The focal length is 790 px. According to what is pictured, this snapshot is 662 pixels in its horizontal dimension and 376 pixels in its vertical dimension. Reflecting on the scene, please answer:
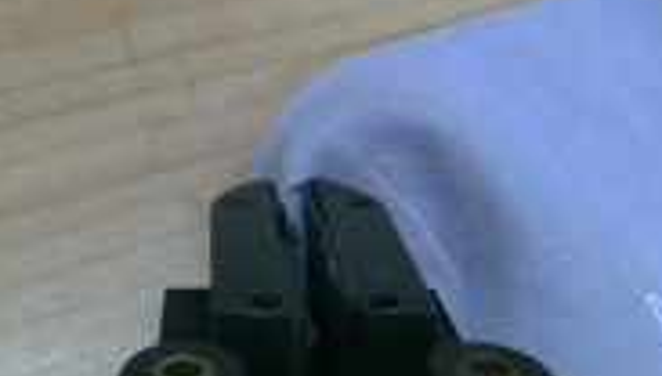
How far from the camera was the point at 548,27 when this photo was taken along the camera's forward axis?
0.151 metres

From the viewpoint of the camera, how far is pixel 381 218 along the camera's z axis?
0.313 feet

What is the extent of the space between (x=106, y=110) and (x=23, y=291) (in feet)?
0.114

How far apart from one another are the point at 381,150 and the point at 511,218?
0.021 metres

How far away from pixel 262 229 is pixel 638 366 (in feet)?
0.187

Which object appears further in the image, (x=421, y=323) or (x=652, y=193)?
(x=652, y=193)

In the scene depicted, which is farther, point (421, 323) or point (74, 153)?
point (74, 153)

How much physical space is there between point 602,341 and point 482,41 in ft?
0.187

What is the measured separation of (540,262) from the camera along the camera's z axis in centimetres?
11.7

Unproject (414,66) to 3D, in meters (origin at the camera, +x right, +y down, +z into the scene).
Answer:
(0.013, -0.020, 0.136)

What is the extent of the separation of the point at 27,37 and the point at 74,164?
2.7 centimetres

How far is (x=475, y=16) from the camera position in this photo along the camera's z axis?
157mm

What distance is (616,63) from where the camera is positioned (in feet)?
0.488

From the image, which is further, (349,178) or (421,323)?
(349,178)

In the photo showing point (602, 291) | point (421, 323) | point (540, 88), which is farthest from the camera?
point (540, 88)

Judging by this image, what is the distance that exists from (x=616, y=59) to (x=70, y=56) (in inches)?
3.83

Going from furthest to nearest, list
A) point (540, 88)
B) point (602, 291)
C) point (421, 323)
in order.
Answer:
point (540, 88) → point (602, 291) → point (421, 323)

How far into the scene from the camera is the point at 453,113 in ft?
0.420

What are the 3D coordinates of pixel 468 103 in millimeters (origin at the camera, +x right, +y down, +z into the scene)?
(21, -14, 132)

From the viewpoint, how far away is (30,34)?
5.32 inches

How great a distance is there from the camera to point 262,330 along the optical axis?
77 mm

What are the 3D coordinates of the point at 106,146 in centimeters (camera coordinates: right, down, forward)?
(-3.8, -0.7, 13.0)

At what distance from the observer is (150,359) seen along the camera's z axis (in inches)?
2.82
